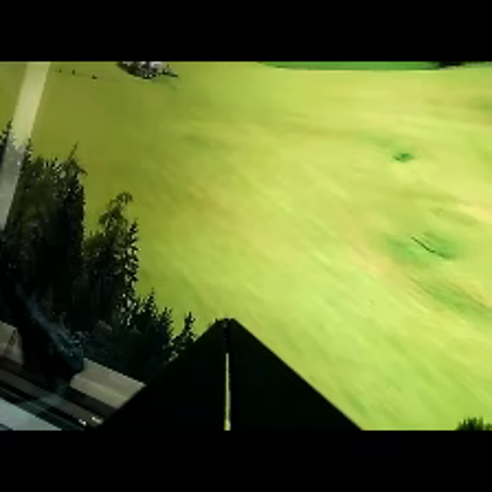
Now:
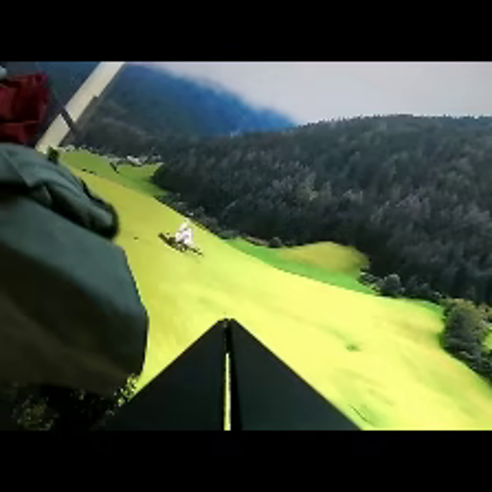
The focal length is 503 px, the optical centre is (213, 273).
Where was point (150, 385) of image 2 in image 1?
on the gripper
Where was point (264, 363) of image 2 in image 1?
on the gripper
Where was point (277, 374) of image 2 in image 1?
on the gripper
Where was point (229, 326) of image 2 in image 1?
on the gripper
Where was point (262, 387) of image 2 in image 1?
on the gripper
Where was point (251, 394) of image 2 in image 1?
on the gripper
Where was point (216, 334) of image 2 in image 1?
on the gripper
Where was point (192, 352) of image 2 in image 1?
on the gripper
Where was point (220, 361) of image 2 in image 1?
on the gripper
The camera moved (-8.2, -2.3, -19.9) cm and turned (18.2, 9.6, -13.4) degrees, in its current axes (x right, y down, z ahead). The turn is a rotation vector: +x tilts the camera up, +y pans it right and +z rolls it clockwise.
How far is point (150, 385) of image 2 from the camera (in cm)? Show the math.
Match in image 1: it moves with the camera, so can't triangulate
Depth ≈ 11.6 cm
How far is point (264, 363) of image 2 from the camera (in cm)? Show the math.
Match in image 1: it moves with the camera, so can't triangulate
Depth ≈ 13.0 cm
